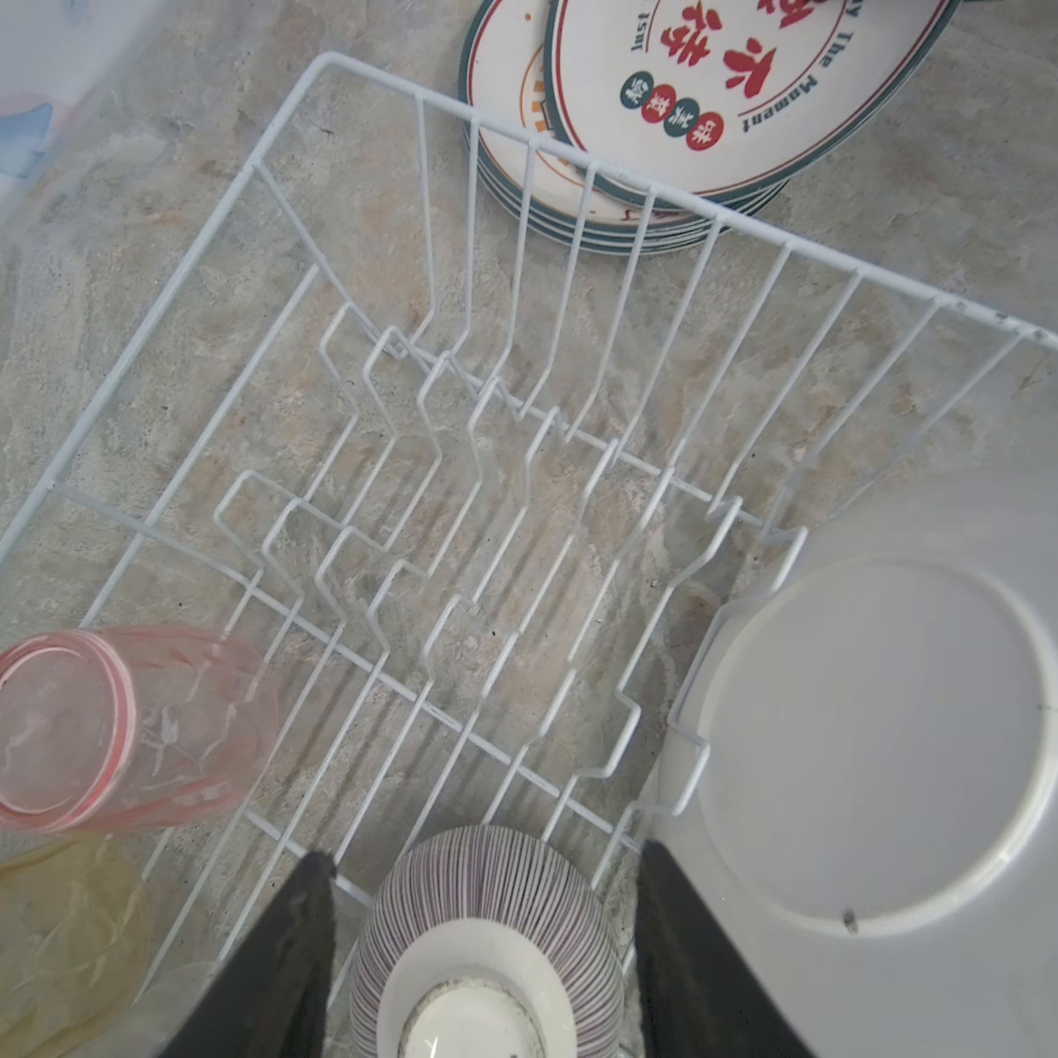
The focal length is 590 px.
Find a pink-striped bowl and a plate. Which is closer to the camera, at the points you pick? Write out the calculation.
Pink-striped bowl: pixel (452, 972), depth: about 20.4 cm
Plate: pixel (705, 90), depth: about 32.3 cm
Compare the depths: 20.4 < 32.3
Answer: pink-striped bowl
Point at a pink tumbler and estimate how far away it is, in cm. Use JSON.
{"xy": [117, 725], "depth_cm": 20.0}
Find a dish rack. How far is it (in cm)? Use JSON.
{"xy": [446, 453], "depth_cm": 32.7}
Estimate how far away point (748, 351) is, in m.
0.32
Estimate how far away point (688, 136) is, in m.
0.32
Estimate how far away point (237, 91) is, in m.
0.40
